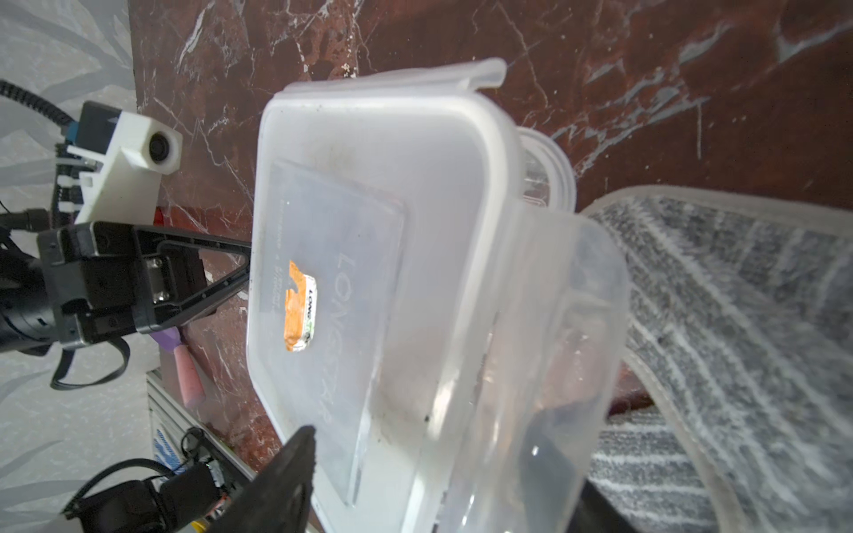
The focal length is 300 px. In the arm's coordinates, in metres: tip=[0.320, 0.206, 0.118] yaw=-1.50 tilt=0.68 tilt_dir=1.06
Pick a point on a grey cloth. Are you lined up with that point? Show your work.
Grey cloth: pixel (739, 354)
Where the gripper would land if lowered vertically: (519, 338)
Error right in the image ≈ 0.089 m
Error up in the image ≈ 0.019 m (as if seen from straight overhead; perspective puts the point's pixel below the landing spot)
Image right, in the arm's axes = (cos(yaw), sin(yaw)) = (cos(-1.50), sin(-1.50)) = (0.071, -0.997)
Image up, in the arm's axes = (-sin(yaw), cos(yaw)) = (0.997, 0.071)
Move = error right × image right + error up × image up = 0.089 × (0.071, -0.997) + 0.019 × (0.997, 0.071) = (0.025, -0.087) m
Target = tip + move = (0.320, 0.206) + (0.025, -0.087) = (0.345, 0.119) m
Length of the move = √(0.025² + (-0.087)²) = 0.091 m
Lined up (within 0.02 m)? 0.091 ≥ 0.02, so no
